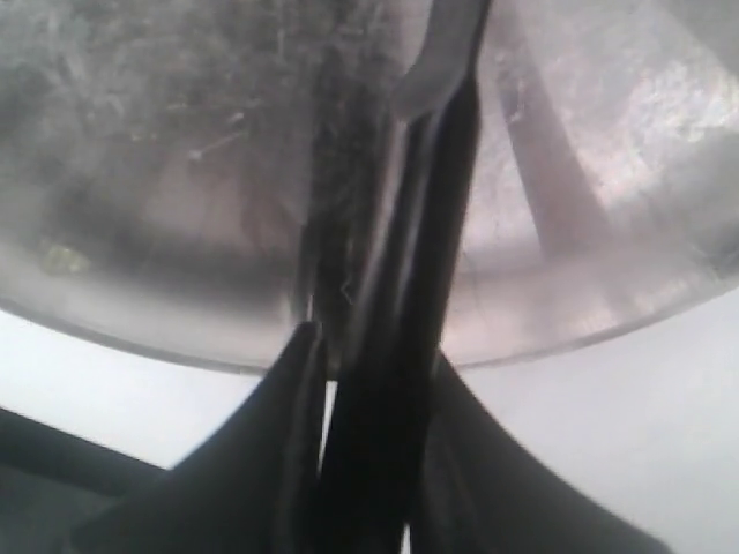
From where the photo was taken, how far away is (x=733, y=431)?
0.658 feet

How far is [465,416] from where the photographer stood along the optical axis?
84 millimetres

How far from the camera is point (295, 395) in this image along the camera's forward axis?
0.298 feet

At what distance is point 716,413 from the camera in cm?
19.5

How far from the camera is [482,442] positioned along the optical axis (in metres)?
0.077

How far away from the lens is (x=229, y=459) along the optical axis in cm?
7.1
